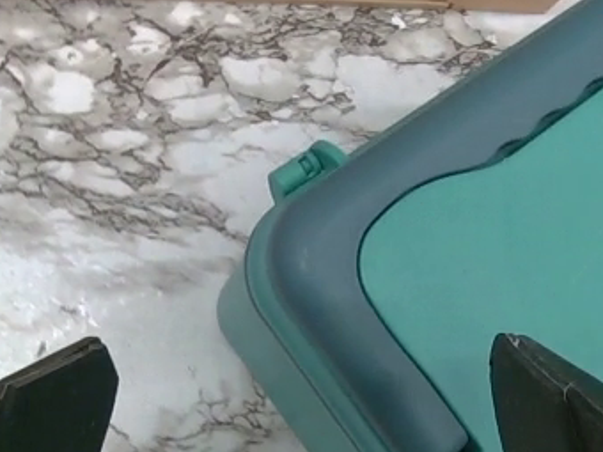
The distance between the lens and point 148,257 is 31.7 cm.
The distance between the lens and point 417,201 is 18.2 cm.
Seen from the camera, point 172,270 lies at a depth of 31.8 cm.
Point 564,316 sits 18.5 cm from the camera.
